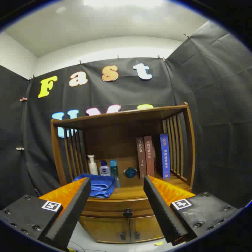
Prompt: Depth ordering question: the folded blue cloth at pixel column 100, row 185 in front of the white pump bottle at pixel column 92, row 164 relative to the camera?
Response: Yes.

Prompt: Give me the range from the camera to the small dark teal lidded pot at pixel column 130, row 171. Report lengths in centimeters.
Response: Approximately 60.3 centimeters.

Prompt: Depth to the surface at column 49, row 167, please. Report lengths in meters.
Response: The depth is 0.976 meters.

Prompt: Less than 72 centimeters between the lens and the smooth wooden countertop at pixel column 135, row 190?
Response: Yes.

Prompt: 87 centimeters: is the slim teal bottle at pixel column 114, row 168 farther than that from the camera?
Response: No.

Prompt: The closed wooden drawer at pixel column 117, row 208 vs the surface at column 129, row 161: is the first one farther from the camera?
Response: No.

